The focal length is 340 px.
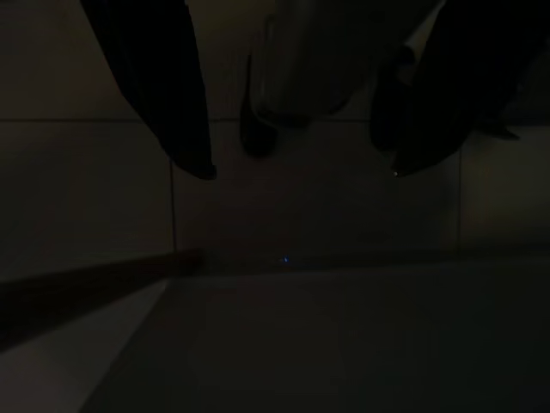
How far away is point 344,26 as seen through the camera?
0.156 metres

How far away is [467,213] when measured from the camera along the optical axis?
68.9 centimetres

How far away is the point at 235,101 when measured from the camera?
60.8 centimetres

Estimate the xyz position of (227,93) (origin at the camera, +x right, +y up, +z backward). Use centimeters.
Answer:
(-8.7, 21.4, -60.5)

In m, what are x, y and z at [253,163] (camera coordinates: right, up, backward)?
(-0.042, 0.092, -0.623)

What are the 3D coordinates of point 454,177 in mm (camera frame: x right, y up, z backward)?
(357, 72, -676)

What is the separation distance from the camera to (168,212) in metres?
0.614

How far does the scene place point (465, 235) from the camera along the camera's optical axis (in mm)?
692

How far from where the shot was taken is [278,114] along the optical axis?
0.285 metres

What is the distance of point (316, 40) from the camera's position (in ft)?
0.551

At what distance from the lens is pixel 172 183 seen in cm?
61.2

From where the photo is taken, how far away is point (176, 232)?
2.033 ft
